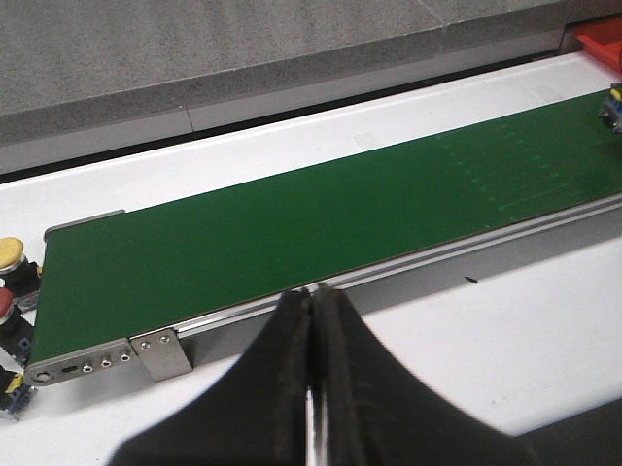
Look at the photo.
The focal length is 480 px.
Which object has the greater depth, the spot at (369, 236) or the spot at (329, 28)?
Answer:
the spot at (329, 28)
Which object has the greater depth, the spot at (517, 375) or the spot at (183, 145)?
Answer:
the spot at (183, 145)
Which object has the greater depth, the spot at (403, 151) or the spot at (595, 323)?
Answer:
the spot at (403, 151)
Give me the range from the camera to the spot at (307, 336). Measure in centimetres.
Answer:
10 centimetres
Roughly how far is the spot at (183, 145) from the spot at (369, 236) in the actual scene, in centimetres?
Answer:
36 centimetres
